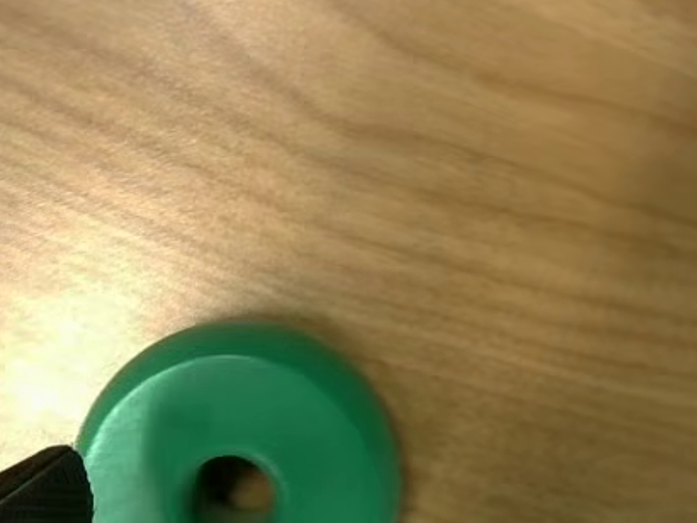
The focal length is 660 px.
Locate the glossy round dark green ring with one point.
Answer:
(332, 511)

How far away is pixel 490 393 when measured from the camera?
131 mm

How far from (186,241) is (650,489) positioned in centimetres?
10.6

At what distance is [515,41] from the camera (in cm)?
12.8

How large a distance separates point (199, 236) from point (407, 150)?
0.145 ft

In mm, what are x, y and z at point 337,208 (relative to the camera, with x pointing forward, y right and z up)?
(131, -2, 11)

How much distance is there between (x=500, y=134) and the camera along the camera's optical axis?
0.129 meters

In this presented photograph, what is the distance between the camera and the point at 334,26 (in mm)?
130

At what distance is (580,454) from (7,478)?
10.0 centimetres

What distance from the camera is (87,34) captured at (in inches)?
5.21

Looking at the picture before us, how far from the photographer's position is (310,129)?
0.429ft

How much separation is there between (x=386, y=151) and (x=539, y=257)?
0.037 meters

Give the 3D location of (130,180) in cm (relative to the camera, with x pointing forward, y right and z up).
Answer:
(13.3, -4.3, 1.6)

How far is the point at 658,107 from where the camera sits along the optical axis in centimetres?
12.7

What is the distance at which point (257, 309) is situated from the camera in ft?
0.435
